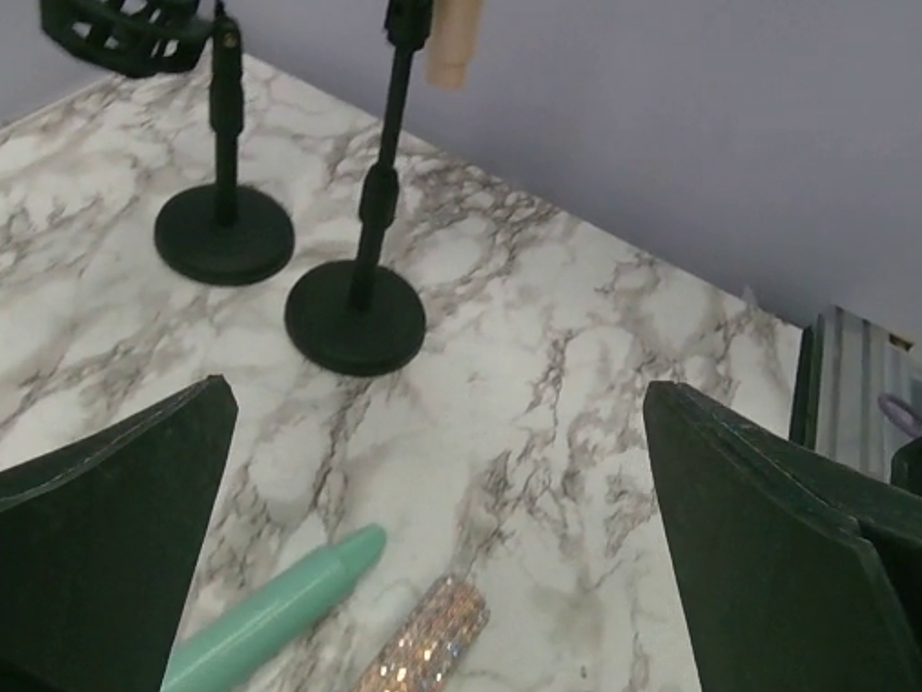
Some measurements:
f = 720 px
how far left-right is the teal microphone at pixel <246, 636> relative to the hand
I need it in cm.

About 11.1cm to the left, I think.

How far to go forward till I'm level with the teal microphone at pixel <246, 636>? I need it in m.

That'd be 0.026m.

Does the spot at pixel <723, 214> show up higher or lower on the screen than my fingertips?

The spot at pixel <723, 214> is higher in the photo.

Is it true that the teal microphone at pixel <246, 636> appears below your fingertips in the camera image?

Yes.

